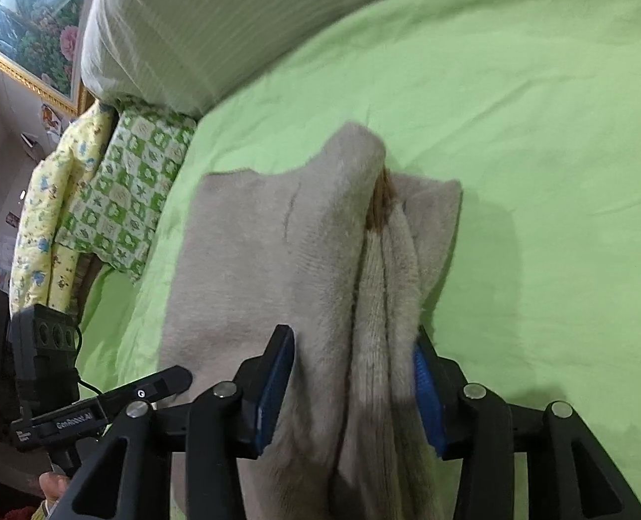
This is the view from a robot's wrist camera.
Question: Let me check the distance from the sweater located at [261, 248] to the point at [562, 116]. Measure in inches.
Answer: 7.5 inches

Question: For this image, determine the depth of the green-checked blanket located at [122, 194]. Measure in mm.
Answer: 471 millimetres

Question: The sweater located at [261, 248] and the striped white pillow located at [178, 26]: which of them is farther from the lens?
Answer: the striped white pillow

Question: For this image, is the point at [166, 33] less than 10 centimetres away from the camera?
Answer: no

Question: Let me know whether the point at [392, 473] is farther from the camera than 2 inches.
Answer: yes

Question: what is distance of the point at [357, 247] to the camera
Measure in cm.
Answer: 13.1 centimetres

